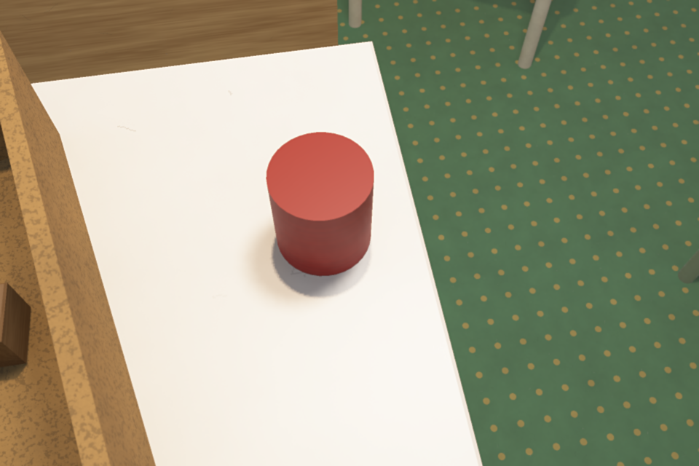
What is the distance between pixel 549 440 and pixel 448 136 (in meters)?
0.605

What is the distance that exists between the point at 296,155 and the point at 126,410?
121 millimetres

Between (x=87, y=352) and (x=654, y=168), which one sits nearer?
(x=87, y=352)

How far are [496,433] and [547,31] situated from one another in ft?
2.951

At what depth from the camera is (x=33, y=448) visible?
10.87 inches

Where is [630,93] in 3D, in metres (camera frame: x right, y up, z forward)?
(0.580, 0.288, 1.429)

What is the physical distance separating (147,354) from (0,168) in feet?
0.426

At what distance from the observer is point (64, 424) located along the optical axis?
28.1 cm

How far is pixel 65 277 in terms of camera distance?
0.240 m

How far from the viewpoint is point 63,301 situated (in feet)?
0.753

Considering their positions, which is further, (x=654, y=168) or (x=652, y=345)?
(x=654, y=168)

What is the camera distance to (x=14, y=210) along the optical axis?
33.3 cm

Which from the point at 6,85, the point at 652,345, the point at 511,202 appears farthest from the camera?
the point at 511,202

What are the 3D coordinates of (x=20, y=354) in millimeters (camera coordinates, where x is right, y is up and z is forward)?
(-137, -51, 288)

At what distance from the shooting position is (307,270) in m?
0.316

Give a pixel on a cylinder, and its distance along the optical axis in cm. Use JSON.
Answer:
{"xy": [321, 202], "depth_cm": 28.1}

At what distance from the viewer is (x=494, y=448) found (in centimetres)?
106.4

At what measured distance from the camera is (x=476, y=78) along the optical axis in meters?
1.451
